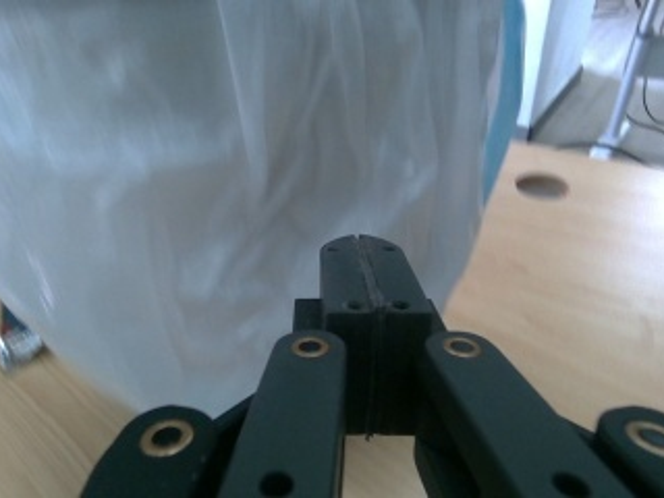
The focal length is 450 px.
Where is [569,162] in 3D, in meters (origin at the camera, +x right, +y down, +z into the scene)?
(0.251, -0.091, 0.482)

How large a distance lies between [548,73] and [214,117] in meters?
1.948

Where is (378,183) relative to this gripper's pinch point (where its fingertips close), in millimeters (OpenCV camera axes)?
(11, -30, 53)

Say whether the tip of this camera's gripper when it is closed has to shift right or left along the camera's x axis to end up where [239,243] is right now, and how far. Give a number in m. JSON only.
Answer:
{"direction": "left", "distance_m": 0.037}

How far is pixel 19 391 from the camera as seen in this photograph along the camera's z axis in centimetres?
31.1

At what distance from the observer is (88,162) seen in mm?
128

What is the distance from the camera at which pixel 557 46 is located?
1742mm

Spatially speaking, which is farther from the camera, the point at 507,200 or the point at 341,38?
the point at 507,200

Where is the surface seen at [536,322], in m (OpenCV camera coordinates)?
(0.142, 0.051, 0.318)

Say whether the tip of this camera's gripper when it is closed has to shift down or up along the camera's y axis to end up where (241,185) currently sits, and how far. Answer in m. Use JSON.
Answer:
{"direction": "up", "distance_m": 0.026}

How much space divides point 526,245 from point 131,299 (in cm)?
32.9

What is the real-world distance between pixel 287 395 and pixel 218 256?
98mm

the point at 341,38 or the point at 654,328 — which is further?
the point at 654,328

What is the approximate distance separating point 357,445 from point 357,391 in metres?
0.201

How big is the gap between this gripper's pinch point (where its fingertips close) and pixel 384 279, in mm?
22

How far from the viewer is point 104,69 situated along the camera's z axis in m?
0.118

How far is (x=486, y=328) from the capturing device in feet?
1.043

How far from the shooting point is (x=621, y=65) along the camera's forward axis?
7.620 ft

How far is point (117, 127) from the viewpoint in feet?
0.410

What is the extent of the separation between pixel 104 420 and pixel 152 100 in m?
0.244

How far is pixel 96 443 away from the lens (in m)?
0.274

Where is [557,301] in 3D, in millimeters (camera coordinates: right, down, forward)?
(163, 38, 331)

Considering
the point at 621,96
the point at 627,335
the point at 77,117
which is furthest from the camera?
the point at 621,96

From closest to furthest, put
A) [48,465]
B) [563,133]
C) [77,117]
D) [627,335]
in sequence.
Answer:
[77,117] < [48,465] < [627,335] < [563,133]

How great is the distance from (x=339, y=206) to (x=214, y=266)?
0.160ft

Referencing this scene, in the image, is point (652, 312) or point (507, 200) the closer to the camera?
point (652, 312)

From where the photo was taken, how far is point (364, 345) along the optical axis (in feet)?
0.263
